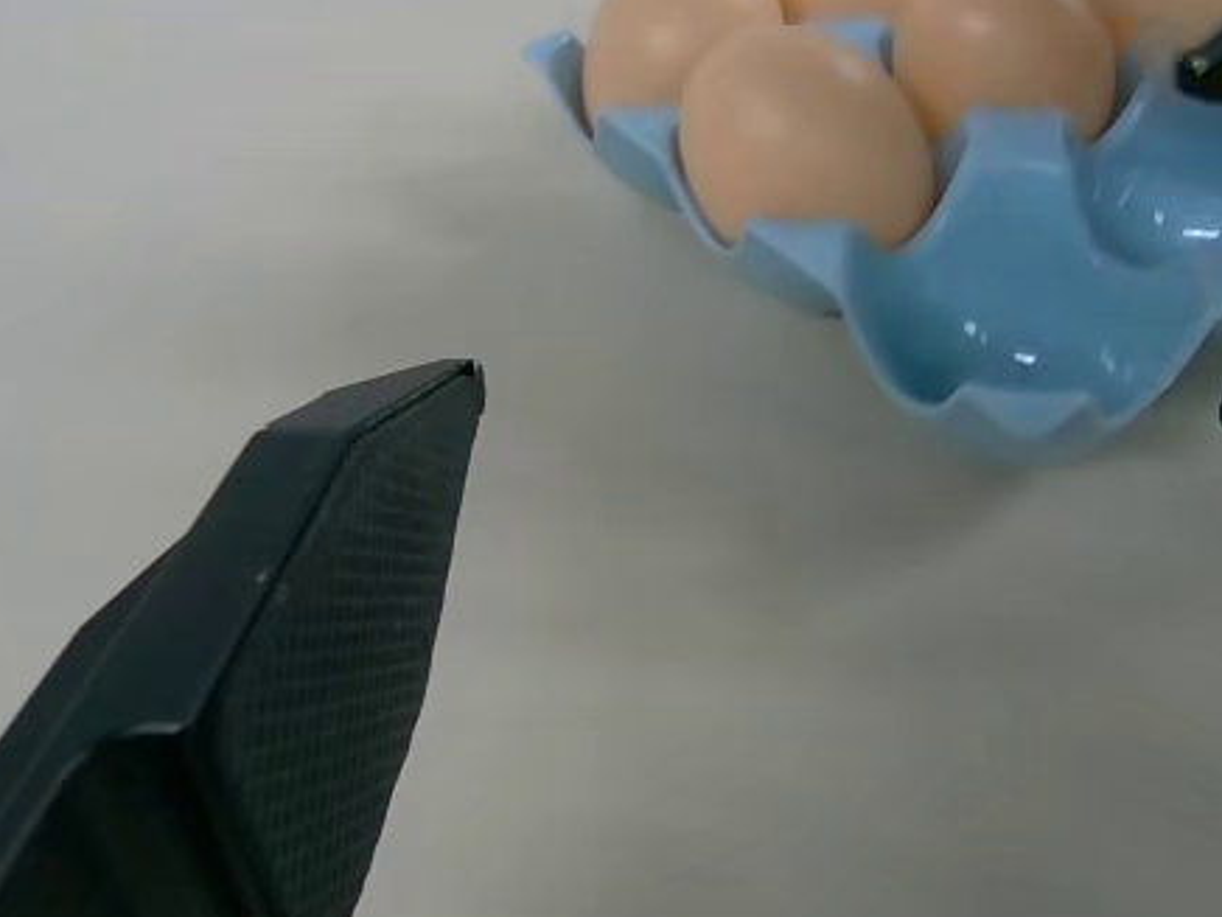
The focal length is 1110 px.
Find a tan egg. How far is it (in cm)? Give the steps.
Location: (800, 133)
Opposite edges: (679, 131), (926, 140)
Size in pixels = √((926 − 679)² + (140 − 131)²) = 247 px
True size ≈ 3.6 cm
Depth = focal length × true size / size in pixels = 1110 × 3.6 / 247 = 16.2 cm
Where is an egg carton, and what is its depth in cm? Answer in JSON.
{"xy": [1074, 267], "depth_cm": 15.7}
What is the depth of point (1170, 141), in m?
0.18
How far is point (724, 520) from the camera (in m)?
0.15
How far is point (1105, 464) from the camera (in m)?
0.16
